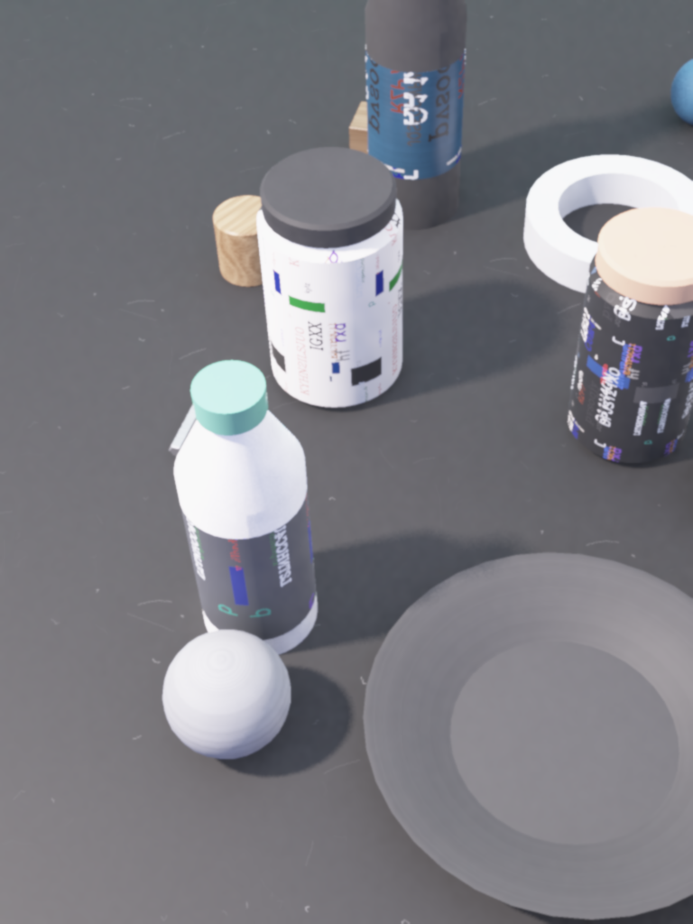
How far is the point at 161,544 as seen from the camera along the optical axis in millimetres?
648

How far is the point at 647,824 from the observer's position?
533 millimetres

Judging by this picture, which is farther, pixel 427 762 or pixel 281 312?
pixel 281 312

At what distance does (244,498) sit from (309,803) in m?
0.14

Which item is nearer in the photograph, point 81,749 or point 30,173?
point 81,749

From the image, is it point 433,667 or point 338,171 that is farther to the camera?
point 338,171

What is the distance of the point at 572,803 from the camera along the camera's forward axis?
1.776 feet

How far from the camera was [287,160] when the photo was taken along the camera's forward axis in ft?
2.13

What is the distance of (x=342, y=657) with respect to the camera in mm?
599

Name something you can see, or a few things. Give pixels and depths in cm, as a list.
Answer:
- plate (543, 733): 56.4 cm
- jar (332, 274): 62.9 cm

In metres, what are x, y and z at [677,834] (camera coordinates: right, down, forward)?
(0.139, 0.157, 0.524)

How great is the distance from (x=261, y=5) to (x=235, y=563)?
2.054ft

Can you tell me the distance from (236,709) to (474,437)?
0.767ft

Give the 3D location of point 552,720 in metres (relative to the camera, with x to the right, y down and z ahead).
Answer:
(0.094, 0.118, 0.568)

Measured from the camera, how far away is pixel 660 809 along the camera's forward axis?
0.54m

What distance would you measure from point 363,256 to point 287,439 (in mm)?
140

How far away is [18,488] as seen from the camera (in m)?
0.68

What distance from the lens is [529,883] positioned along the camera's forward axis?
1.658 feet
